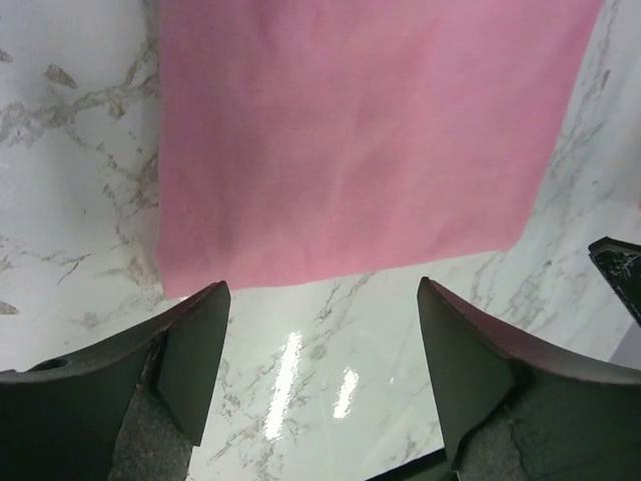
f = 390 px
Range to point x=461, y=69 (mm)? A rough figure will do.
203mm.
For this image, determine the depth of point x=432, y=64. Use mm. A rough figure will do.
I'd estimate 192mm.
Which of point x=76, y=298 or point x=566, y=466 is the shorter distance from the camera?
I'd say point x=566, y=466.
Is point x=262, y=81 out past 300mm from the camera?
no
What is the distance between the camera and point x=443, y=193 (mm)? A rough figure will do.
228mm or so.
